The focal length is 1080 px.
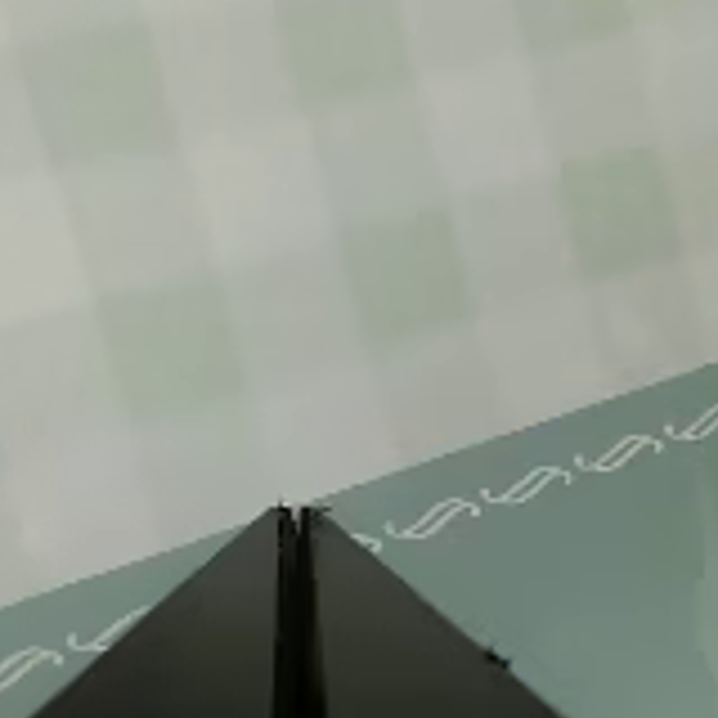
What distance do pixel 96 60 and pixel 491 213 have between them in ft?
0.438

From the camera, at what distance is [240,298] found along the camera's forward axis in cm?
33.4

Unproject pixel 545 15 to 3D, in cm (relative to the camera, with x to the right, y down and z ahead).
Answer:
(6.1, -11.3, 36.1)

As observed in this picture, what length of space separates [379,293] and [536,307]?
5.5cm

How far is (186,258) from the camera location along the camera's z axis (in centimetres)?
32.9

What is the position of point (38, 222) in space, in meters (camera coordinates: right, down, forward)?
(-0.095, -0.041, 0.316)

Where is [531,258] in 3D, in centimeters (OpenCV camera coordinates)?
(5.7, -3.3, 36.1)

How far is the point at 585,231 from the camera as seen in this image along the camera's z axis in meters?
0.367

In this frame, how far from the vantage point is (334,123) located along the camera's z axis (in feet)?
1.119

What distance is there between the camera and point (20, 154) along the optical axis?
1.031 feet

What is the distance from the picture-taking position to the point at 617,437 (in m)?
0.372

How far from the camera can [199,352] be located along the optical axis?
1.084 ft

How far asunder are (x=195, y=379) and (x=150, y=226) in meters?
0.048

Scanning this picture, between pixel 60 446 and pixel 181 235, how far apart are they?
0.074 m

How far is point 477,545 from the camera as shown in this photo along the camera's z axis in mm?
358

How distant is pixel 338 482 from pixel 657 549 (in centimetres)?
11.7

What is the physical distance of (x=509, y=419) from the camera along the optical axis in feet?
1.182
